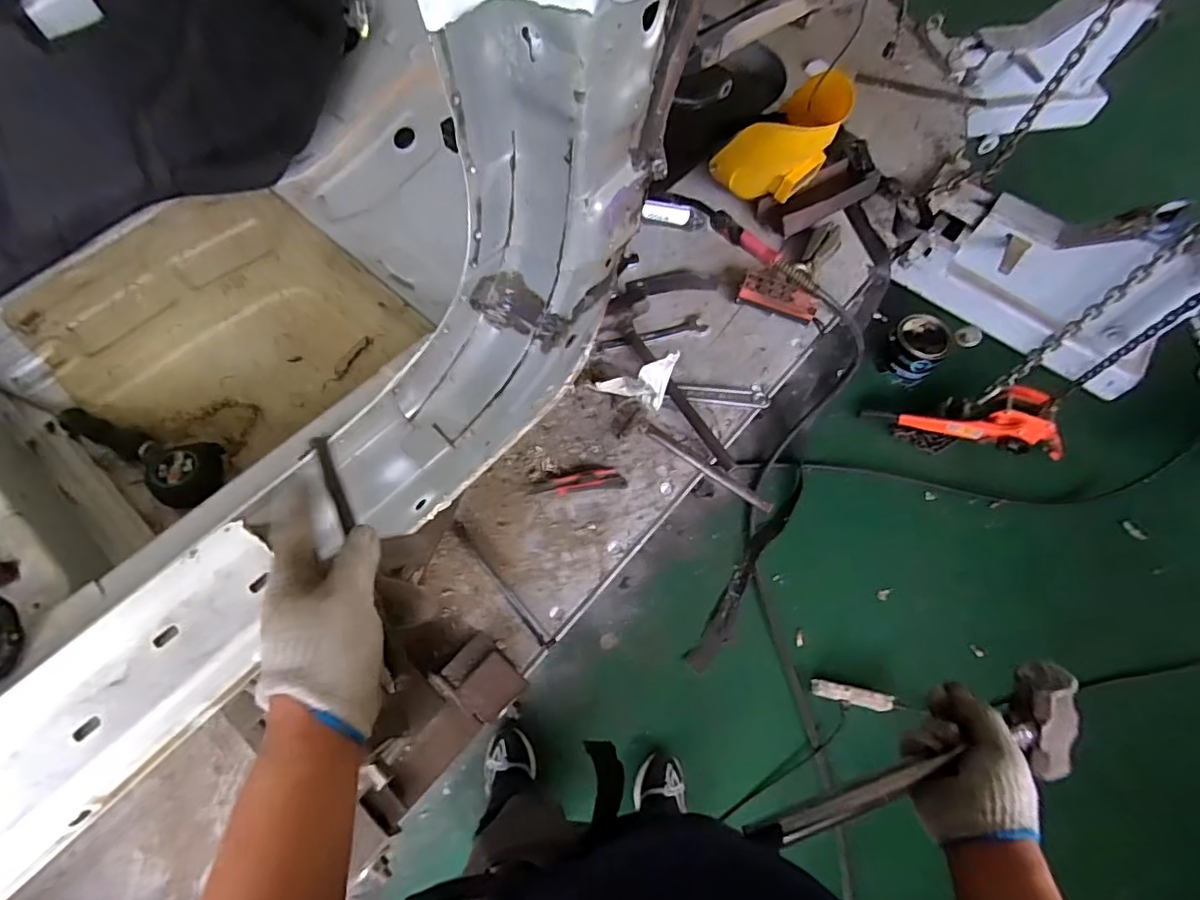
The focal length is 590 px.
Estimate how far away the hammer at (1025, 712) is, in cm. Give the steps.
Opposite edges: (774, 849), (1075, 677)
Physical span across the line of sight ≈ 31.3 cm
Span in pixels = sqrt((1075 - 774)^2 + (849 - 677)^2) = 347 px
Distance from the camera = focal length * physical span / span in pixels = 590 * 31.3 / 347 = 53.2 cm
